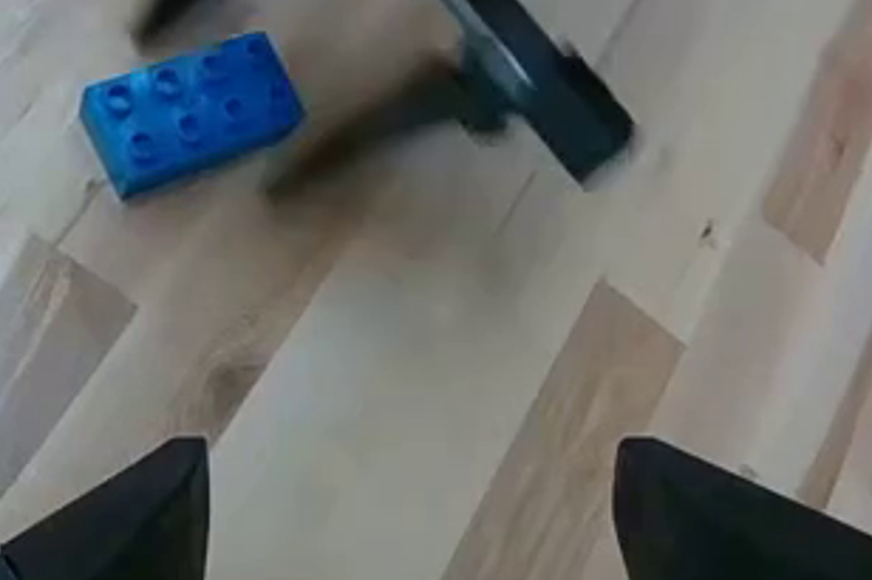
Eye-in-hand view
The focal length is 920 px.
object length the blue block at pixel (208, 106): 0.064 m
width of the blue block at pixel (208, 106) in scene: 0.035 m
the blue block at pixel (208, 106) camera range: 0.287 m
